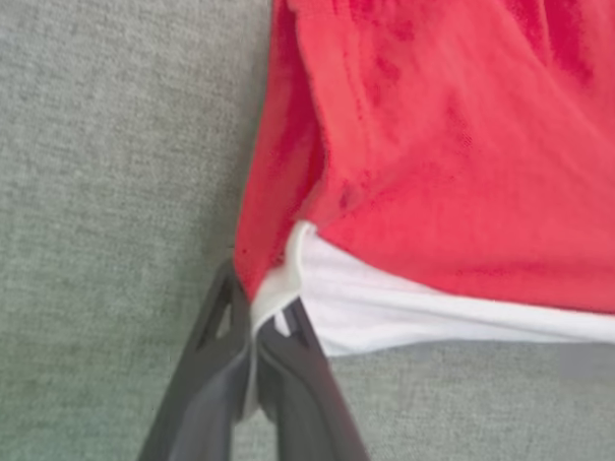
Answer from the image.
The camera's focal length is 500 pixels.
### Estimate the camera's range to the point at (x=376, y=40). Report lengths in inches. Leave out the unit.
5.5

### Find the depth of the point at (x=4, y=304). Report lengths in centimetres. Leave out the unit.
9.2

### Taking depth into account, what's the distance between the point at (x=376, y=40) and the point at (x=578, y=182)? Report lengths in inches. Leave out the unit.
3.4

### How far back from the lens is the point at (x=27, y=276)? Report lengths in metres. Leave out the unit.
0.094

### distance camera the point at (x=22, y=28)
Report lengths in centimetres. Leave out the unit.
9.4

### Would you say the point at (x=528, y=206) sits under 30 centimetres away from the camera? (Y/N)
Y.

